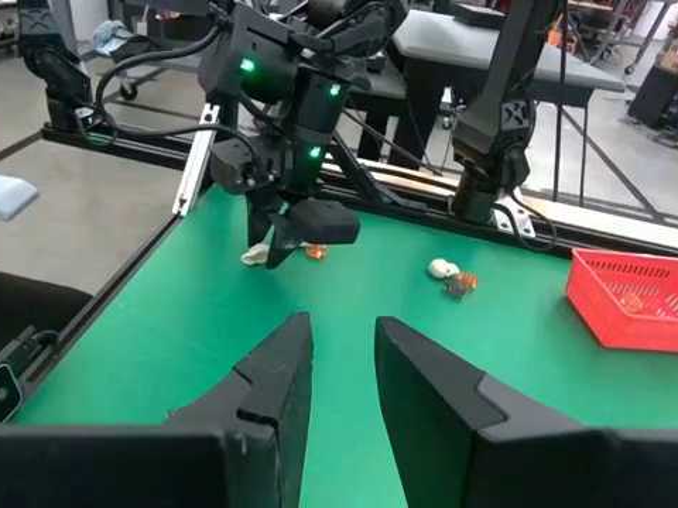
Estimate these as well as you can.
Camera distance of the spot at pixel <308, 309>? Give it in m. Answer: 0.468 m
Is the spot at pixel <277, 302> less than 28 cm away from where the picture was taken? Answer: No
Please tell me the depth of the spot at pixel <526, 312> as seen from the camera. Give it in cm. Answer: 53.0 cm
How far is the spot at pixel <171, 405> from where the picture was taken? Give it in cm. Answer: 34.9 cm
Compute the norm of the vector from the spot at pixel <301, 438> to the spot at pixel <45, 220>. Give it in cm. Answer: 207.6 cm
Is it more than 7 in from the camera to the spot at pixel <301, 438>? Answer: No
